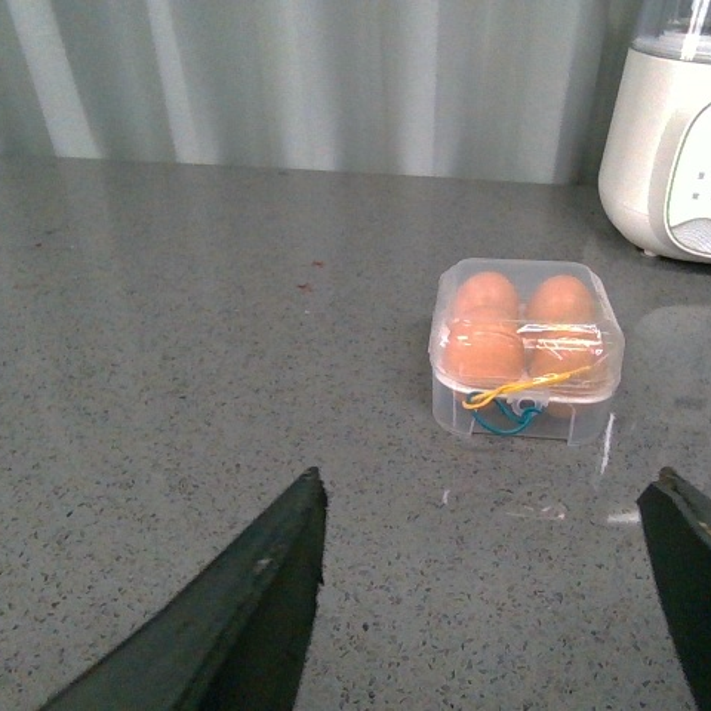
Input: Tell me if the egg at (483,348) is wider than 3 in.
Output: no
